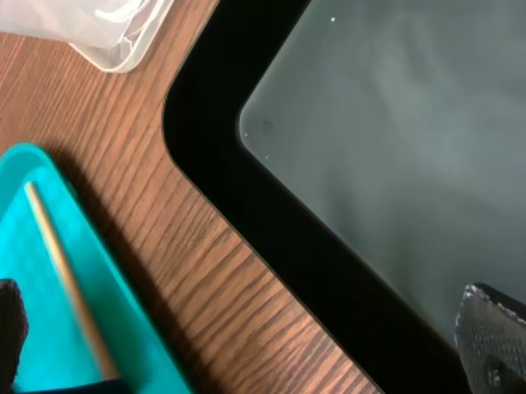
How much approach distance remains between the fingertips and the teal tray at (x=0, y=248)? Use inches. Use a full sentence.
Projected onto the approach axis, the distance from the fingertips to the teal tray at (x=0, y=248) comes to 7.8 inches.
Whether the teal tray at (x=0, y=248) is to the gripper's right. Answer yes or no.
no
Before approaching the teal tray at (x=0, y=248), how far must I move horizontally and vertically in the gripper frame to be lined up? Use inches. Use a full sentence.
To line the gripper up with the teal tray at (x=0, y=248) in its own frame, it should move 7.0 inches to the left and 5.6 inches down.
